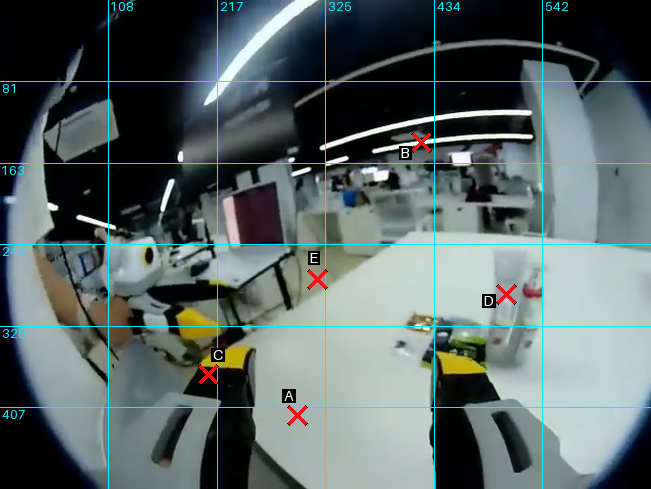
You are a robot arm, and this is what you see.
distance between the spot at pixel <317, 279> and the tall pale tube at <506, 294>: 242.2 cm.
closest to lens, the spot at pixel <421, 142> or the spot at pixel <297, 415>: The spot at pixel <297, 415>.
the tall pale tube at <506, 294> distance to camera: 26.3 cm.
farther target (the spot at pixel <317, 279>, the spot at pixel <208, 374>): The spot at pixel <317, 279>.
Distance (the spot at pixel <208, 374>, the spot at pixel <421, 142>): 560.4 cm.
